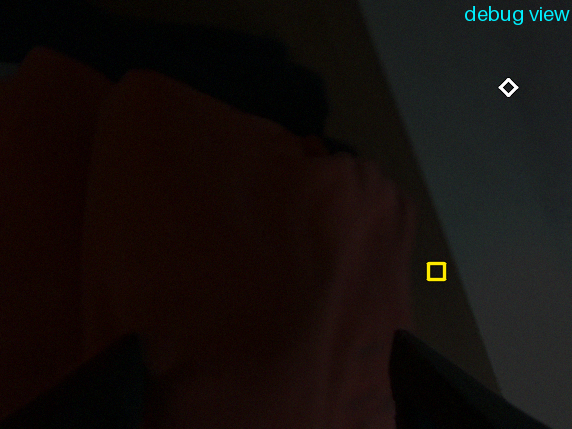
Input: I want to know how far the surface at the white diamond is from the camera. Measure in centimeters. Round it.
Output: 39 centimetres
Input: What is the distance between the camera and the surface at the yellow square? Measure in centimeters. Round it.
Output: 49 centimetres
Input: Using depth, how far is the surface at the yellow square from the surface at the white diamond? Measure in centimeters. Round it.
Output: 22 centimetres
